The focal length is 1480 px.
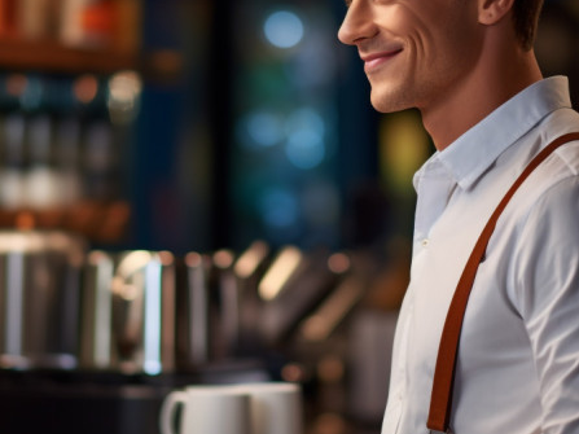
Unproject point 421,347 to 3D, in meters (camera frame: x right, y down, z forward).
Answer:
(0.14, 0.14, 1.56)

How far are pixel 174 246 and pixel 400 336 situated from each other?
567cm

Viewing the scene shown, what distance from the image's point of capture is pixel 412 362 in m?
1.57

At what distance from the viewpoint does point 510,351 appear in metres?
1.49

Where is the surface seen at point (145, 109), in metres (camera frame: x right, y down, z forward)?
(-0.70, -0.53, 7.23)

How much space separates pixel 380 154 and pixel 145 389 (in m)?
4.12

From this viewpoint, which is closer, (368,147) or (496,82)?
(496,82)

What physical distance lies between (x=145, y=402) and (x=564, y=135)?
1.12m

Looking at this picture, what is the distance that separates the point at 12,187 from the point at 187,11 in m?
3.97

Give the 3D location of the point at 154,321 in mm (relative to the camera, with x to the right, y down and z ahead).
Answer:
(-243, 189, 2671)

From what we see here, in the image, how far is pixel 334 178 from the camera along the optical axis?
7306mm

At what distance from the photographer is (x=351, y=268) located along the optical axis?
3.41 m

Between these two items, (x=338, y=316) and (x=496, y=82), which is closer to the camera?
(x=496, y=82)

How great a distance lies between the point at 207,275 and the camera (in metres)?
2.75

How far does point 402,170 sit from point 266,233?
120 centimetres

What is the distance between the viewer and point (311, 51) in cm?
746

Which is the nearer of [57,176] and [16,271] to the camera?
[16,271]

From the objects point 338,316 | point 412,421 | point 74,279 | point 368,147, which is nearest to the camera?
point 412,421

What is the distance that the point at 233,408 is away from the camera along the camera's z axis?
2.15m

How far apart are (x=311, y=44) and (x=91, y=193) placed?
3.88 meters

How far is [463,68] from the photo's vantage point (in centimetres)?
163

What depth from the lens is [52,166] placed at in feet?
12.0

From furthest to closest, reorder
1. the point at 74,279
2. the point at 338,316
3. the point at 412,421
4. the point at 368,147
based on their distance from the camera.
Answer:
1. the point at 368,147
2. the point at 338,316
3. the point at 74,279
4. the point at 412,421
